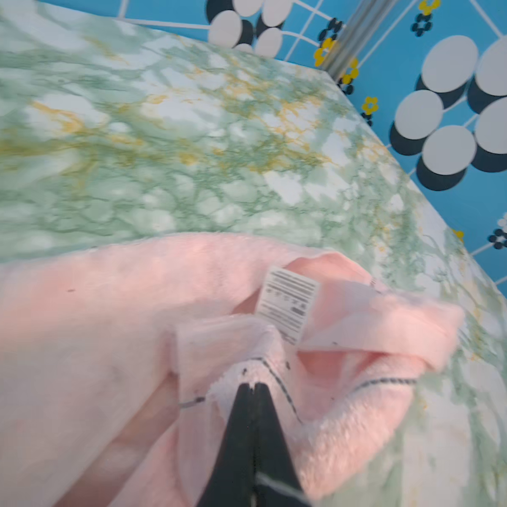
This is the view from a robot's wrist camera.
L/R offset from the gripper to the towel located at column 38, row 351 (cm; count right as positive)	-9.2
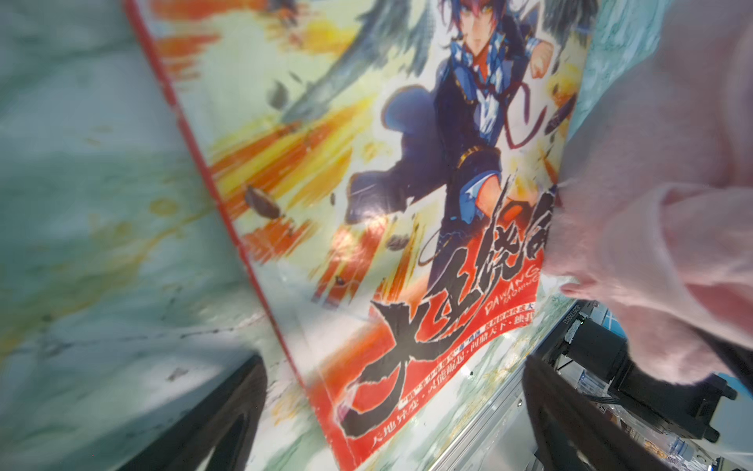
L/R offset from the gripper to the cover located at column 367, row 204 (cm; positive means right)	-0.7
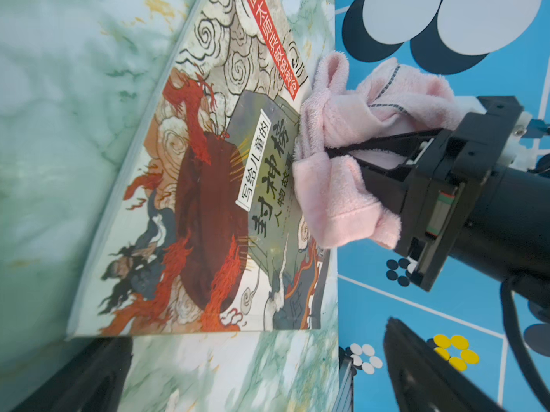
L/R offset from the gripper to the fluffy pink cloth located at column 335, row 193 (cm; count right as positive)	5.0
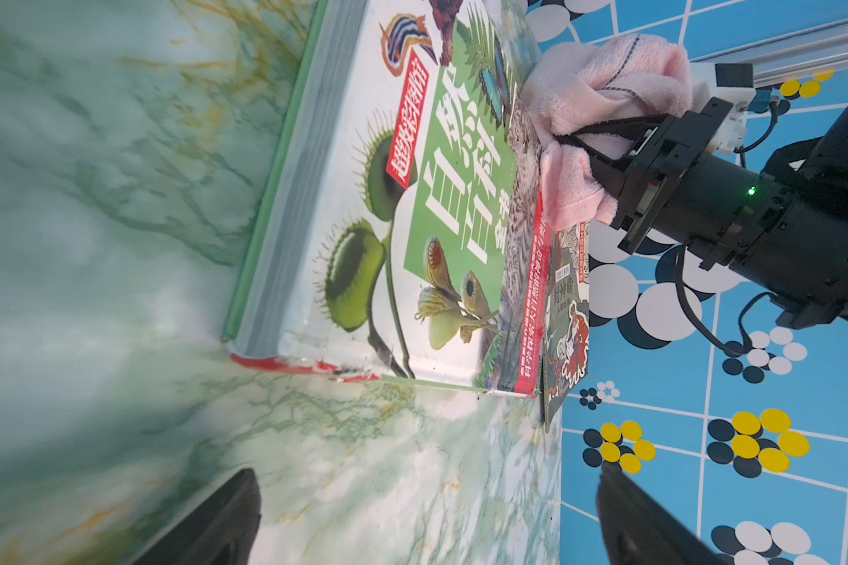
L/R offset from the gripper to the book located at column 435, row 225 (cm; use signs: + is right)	0.5
